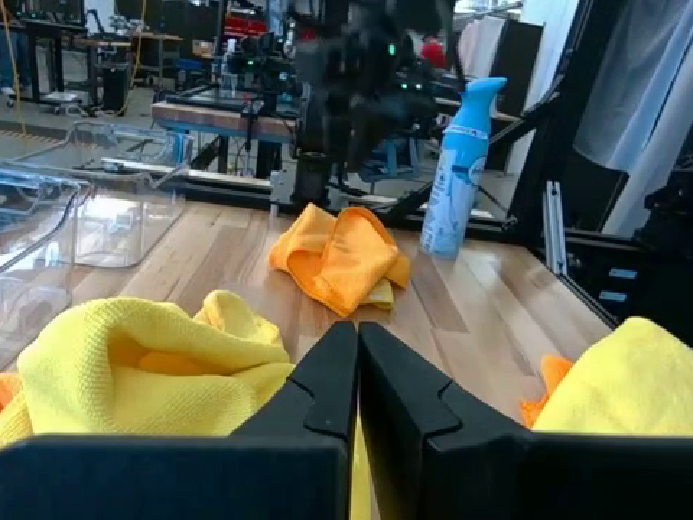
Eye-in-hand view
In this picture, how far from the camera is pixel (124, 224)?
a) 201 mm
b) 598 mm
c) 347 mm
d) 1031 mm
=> b
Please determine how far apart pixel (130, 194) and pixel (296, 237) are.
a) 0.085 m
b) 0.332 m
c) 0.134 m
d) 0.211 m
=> b
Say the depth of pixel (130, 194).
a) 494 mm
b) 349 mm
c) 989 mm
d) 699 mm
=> d
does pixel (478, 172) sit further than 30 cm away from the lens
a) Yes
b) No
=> a
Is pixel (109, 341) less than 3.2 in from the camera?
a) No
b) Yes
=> a
